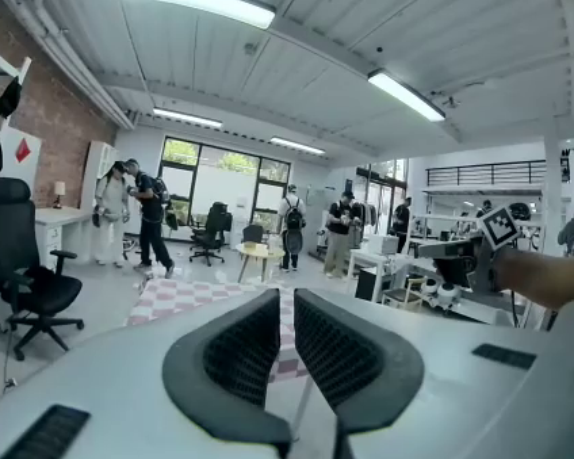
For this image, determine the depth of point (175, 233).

514 centimetres

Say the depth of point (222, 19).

135 centimetres

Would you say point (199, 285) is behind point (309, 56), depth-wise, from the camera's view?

no

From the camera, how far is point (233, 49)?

182 centimetres

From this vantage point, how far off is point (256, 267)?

438 centimetres

